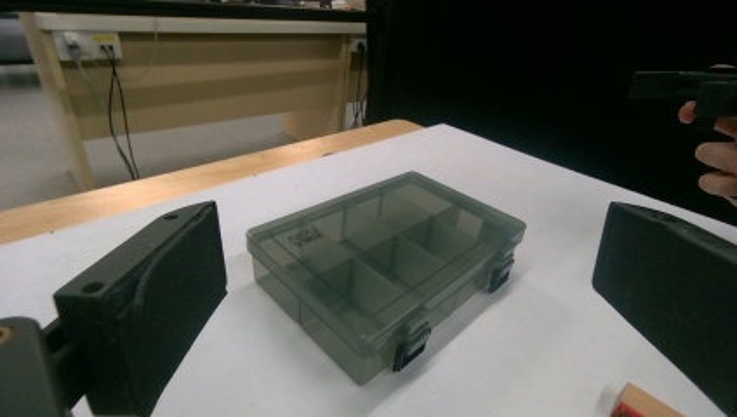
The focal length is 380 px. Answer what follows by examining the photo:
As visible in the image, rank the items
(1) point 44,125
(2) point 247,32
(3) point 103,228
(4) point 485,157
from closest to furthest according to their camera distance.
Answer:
(3) point 103,228 < (4) point 485,157 < (2) point 247,32 < (1) point 44,125

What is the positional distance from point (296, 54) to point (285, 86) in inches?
5.73

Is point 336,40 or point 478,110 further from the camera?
point 336,40

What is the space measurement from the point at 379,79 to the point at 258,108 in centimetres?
56.7

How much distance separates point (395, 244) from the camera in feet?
0.98

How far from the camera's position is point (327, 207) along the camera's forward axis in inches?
12.93

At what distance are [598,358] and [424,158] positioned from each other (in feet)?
1.15

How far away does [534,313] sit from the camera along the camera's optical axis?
12.00 inches

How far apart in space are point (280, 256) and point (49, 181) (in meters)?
1.96

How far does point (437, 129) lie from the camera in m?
0.67

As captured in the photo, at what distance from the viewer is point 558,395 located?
0.24m

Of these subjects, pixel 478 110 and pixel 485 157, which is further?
pixel 478 110

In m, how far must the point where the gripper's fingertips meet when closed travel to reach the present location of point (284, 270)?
0.16

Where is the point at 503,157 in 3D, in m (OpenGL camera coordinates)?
(0.211, 0.081, -0.591)

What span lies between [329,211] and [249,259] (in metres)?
0.08

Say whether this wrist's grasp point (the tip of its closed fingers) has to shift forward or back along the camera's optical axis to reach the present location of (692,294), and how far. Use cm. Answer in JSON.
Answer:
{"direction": "back", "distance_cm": 4.0}

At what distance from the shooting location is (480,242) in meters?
0.30

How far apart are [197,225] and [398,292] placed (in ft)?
0.60

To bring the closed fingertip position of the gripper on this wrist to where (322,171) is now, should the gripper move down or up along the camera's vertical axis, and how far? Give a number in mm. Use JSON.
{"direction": "up", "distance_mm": 51}

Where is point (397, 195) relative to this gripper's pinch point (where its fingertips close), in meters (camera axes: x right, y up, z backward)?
(0.018, 0.015, -0.250)

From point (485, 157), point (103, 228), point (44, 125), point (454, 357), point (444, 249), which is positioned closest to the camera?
point (454, 357)

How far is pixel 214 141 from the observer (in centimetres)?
219.1

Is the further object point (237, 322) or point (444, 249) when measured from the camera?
point (444, 249)

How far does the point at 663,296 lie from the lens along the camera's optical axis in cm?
7.7

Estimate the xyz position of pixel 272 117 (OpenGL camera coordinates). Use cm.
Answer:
(-66.6, 63.2, -260.7)

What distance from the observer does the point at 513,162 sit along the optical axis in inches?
22.85

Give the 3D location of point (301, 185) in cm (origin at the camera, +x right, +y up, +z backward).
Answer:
(-8.0, 2.8, -45.0)
